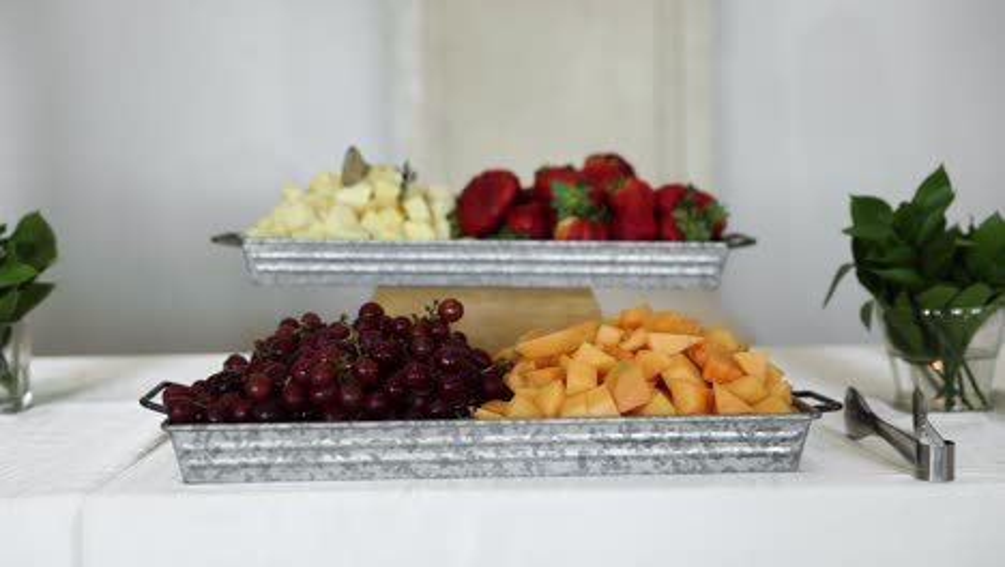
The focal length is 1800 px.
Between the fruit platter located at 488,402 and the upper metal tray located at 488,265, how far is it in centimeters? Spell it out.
Forty-four centimetres.

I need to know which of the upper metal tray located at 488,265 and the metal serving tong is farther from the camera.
The upper metal tray.

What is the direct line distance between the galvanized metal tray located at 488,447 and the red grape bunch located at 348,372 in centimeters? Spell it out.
Twelve centimetres.

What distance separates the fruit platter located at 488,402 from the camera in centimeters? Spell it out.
One hundred forty-three centimetres.

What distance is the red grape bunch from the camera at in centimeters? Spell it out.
One hundred thirty-seven centimetres.

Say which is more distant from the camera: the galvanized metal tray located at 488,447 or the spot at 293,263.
The spot at 293,263.

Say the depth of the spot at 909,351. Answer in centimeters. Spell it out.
One hundred seventy centimetres.

